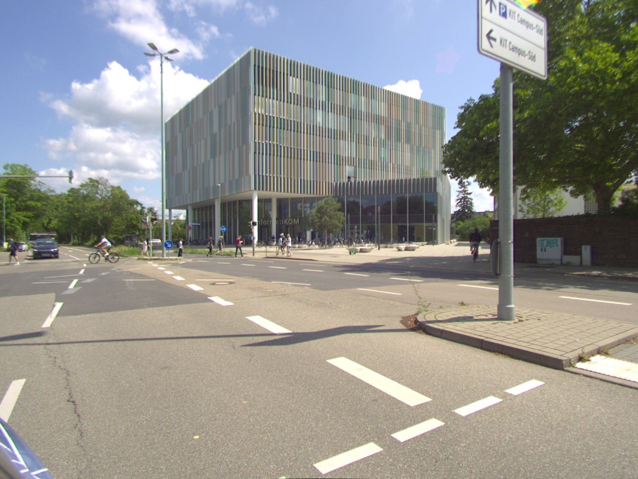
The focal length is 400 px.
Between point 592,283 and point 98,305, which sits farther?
point 592,283

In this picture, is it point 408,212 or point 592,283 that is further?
point 408,212

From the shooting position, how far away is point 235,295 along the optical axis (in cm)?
1018

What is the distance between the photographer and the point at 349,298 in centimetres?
902

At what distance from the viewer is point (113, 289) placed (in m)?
12.1

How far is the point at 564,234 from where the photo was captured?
19.9 metres

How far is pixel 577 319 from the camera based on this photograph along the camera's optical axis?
19.2 feet

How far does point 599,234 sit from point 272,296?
16940 millimetres

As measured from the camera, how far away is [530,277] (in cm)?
1614

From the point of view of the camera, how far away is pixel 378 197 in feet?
206

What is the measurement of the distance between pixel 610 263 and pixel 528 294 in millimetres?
12027

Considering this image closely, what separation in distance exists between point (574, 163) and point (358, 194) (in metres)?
45.1

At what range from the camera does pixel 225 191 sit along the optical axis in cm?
6427

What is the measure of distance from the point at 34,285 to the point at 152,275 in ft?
13.6

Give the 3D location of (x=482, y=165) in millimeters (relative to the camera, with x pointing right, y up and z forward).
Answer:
(7544, 3338, 18306)

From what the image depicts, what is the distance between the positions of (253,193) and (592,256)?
148 ft

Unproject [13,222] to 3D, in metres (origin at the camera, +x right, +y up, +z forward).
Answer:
(-48.74, 2.69, 63.88)

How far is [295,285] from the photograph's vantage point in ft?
40.2

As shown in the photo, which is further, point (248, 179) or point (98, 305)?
point (248, 179)

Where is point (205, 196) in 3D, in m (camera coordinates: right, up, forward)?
(-20.24, 7.54, 71.49)

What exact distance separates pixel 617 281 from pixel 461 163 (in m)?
7.61

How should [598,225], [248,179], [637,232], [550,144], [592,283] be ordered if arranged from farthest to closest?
[248,179], [598,225], [637,232], [550,144], [592,283]

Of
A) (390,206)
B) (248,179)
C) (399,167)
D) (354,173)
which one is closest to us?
(248,179)
